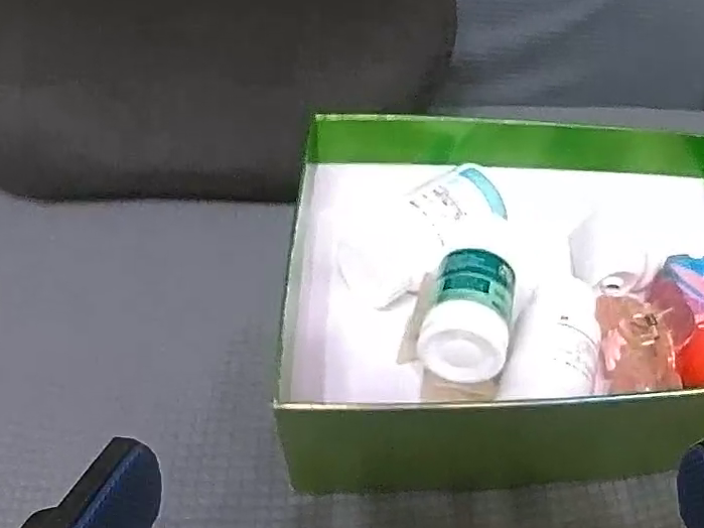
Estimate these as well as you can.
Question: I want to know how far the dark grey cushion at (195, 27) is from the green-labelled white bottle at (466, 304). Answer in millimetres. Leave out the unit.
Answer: 264

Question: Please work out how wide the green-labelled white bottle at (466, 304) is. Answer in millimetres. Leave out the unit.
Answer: 38

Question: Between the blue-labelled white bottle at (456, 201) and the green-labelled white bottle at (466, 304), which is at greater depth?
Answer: blue-labelled white bottle

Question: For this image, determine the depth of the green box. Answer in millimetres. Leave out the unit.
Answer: 235

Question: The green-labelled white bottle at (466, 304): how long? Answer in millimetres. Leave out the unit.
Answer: 64

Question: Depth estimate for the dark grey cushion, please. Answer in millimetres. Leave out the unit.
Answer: 372

